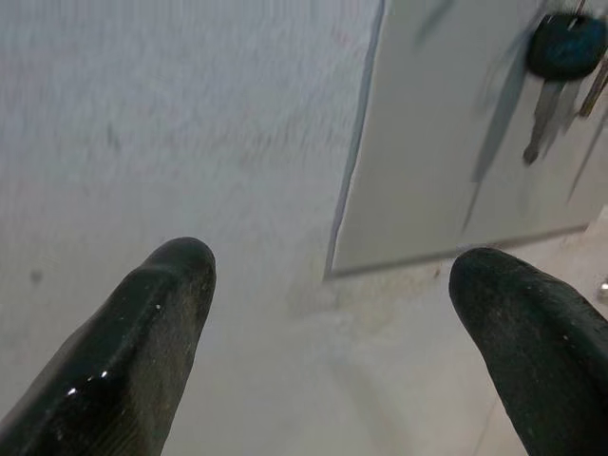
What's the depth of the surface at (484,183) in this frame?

23.5 centimeters

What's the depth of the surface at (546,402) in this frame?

6.7 centimeters

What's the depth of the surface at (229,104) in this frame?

14.1 centimeters

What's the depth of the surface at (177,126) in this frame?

13.5 centimeters

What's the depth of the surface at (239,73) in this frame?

13.8 centimeters

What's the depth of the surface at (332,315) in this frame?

22.2 centimeters

